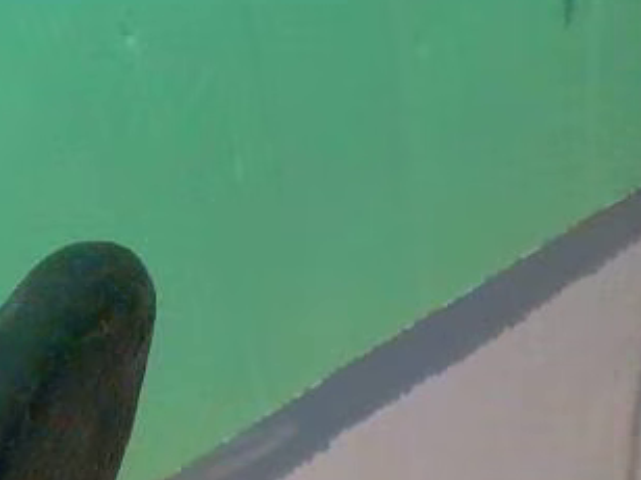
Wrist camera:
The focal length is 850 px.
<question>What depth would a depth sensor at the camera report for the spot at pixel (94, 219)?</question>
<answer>0.183 m</answer>
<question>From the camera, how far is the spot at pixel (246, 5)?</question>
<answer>0.184 m</answer>
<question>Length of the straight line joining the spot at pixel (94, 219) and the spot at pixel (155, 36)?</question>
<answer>0.041 m</answer>
